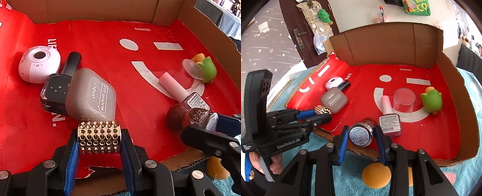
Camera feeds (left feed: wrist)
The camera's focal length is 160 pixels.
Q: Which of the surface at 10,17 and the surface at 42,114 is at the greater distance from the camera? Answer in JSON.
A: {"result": "surface at 10,17"}
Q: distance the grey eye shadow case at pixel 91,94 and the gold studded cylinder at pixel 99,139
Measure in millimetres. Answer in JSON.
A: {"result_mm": 39}
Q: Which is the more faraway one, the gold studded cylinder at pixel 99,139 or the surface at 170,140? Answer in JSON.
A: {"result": "surface at 170,140"}
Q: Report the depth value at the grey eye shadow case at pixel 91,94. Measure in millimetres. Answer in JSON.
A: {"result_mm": 127}
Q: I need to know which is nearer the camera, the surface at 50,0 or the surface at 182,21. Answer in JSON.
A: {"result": "surface at 50,0"}
